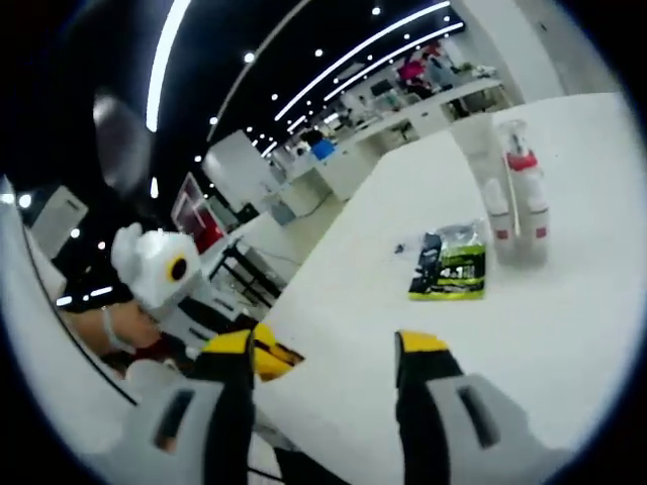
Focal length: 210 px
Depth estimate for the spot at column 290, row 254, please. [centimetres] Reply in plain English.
Looking through the camera, the spot at column 290, row 254 is about 220.3 centimetres away.
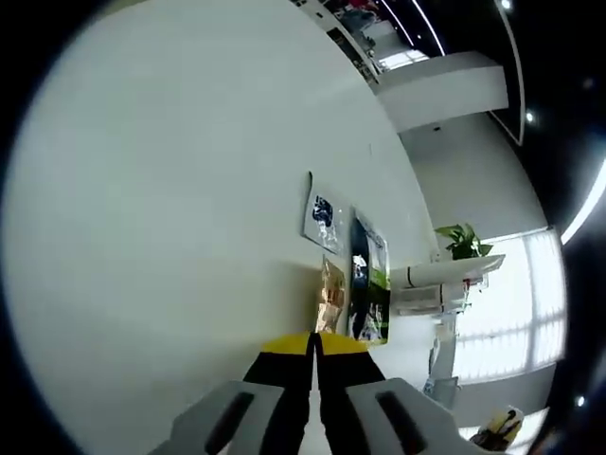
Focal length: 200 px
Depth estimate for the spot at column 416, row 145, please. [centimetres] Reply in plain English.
Looking through the camera, the spot at column 416, row 145 is about 266.9 centimetres away.
